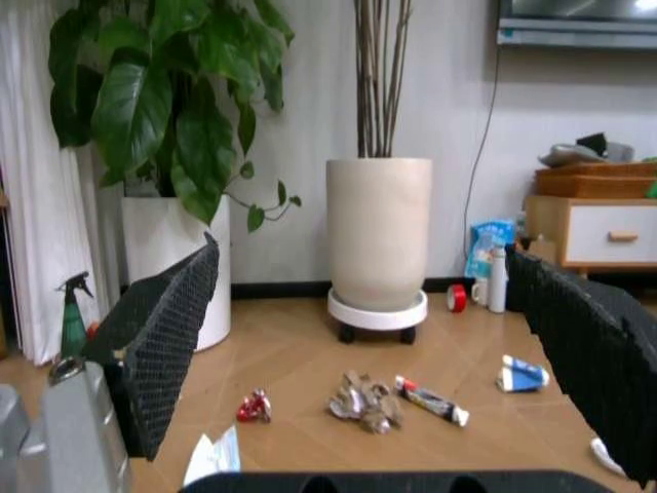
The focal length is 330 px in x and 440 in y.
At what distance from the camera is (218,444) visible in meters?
0.732

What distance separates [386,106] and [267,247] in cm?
77.7

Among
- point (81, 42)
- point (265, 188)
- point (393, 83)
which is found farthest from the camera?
point (265, 188)

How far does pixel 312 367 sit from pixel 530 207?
1273 mm

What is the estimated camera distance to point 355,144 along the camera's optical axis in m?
1.613

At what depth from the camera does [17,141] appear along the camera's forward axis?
1041 mm

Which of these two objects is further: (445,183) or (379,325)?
(445,183)

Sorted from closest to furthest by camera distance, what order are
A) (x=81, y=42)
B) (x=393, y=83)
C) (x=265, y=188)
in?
(x=81, y=42) → (x=393, y=83) → (x=265, y=188)

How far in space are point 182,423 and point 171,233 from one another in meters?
0.470

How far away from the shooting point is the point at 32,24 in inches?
39.82

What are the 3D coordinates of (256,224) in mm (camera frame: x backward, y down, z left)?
(-1145, -66, 239)

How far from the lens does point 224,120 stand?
3.503 ft

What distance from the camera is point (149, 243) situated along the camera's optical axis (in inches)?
42.97

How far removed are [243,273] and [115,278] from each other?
0.552m

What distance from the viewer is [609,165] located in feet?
4.550

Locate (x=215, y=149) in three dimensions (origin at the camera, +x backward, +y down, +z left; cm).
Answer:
(-102.5, -23.4, 34.2)

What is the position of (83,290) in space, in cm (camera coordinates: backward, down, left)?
(-108.3, 10.0, 80.1)

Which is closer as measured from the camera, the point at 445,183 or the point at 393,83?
the point at 393,83

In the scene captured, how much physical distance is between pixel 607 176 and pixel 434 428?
1.247 metres

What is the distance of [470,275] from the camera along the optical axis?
5.186 feet

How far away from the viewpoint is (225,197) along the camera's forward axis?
124.0 cm

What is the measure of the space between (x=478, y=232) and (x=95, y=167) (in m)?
1.672

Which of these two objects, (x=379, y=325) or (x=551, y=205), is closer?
(x=379, y=325)
